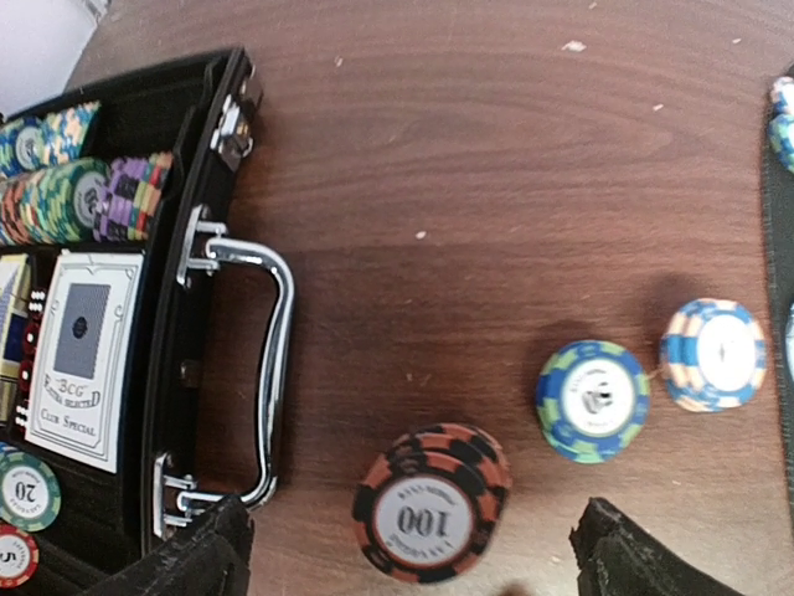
[request] Looking at the image, is the blue disc @ x=593, y=391 situated on the gripper's left or right?
A: right
B: left
[reply] A
[request] If the hand keeps moving straight where it points, how far until the fingertips are level with the black case @ x=155, y=106?
A: 14.0 centimeters
B: 22.6 centimeters
[reply] A
[request] If the gripper were to line up with the black case @ x=155, y=106, would it shift left or right?
A: right
B: left
[reply] B
[request] Give me the range from the camera to the blue disc @ x=593, y=391.
A: 25.4 centimeters
B: 13.4 centimeters
[reply] B
[request] Need the vertical delta between the gripper's pointing axis and the black case @ x=155, y=106 in tool coordinates.
A: 11.2 centimeters up
B: 11.2 centimeters down
[reply] A
